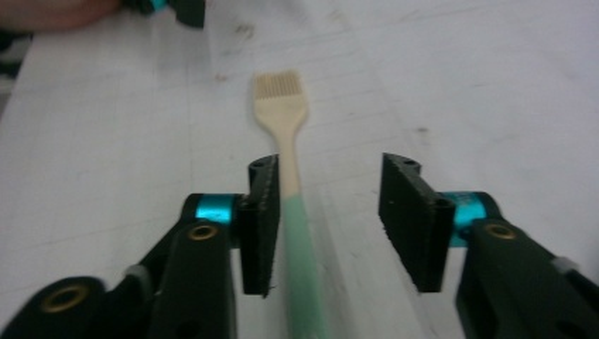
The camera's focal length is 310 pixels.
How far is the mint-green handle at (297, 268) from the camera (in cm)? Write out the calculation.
Actual size ≈ 1.3 cm
Edge pixels: (286, 271), (316, 265)
Apparent size = √((316 - 286)² + (271 - 265)²) = 31 px
Distance = focal length × actual size / apparent size = 310 × 1.3 / 31 = 13.0 cm
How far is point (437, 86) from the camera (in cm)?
20.0
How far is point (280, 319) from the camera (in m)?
0.129
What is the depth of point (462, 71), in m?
0.207
